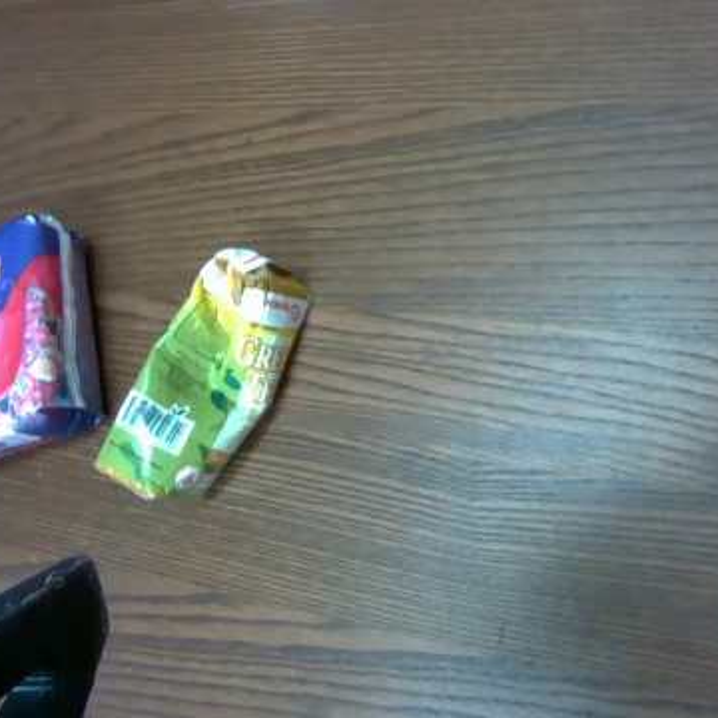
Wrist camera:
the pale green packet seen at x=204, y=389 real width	6.4 cm
